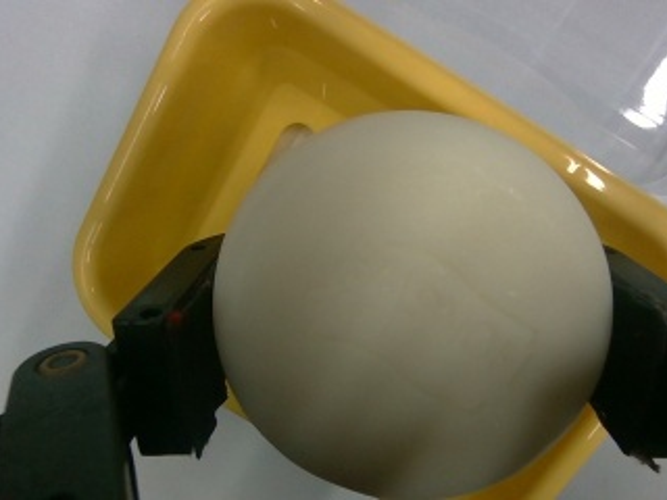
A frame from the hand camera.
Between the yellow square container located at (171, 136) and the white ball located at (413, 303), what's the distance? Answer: 7.4 cm
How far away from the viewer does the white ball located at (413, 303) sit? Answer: 6.6 cm
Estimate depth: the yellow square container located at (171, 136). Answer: 10.9 cm
